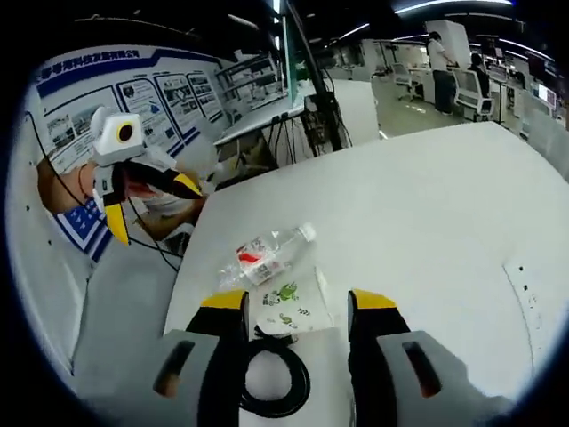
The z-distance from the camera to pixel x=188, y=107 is 2446 millimetres.
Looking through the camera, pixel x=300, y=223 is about 336 millimetres away.
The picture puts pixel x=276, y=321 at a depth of 168 millimetres.
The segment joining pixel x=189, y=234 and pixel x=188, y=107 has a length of 2813 millimetres.
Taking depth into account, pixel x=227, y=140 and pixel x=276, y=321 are 459 millimetres apart.
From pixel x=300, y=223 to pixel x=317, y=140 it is 2034 millimetres.
